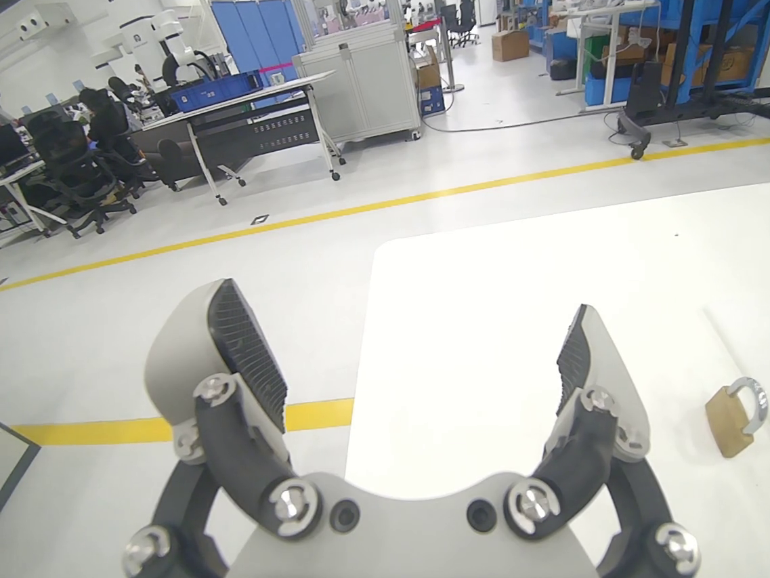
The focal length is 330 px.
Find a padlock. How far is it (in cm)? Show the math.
Location: (735, 417)
Edge pixels: (724, 386), (753, 441)
Size in the image = √((753 - 724)² + (441 - 386)²) = 62 px
True size ≈ 4.2 cm
Depth = focal length · true size / size in the image = 330 · 4.2 / 62 = 22.4 cm
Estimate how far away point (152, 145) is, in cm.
261.3
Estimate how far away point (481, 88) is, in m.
3.476
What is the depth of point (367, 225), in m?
1.848
